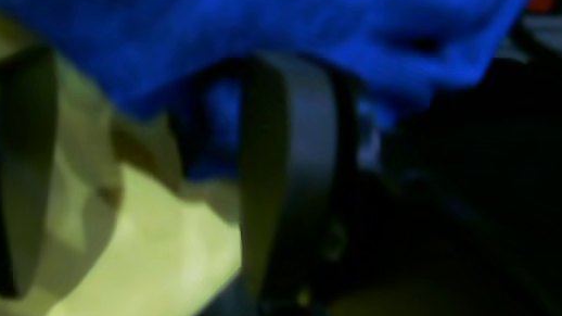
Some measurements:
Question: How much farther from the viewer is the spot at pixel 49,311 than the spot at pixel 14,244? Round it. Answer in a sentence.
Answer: Depth difference is 0.04 metres.

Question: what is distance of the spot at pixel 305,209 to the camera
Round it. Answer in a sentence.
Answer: That's 0.09 metres.

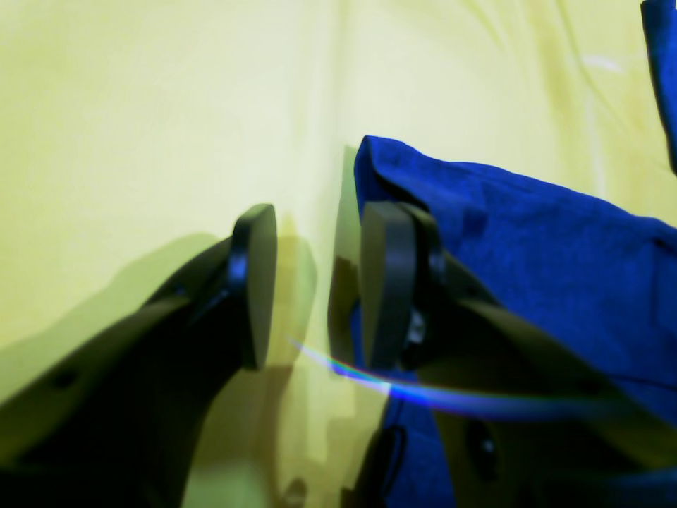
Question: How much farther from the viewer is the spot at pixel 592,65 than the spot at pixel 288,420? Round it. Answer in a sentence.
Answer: Depth difference is 0.12 metres.

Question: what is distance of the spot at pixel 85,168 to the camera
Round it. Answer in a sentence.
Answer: That's 0.12 metres.

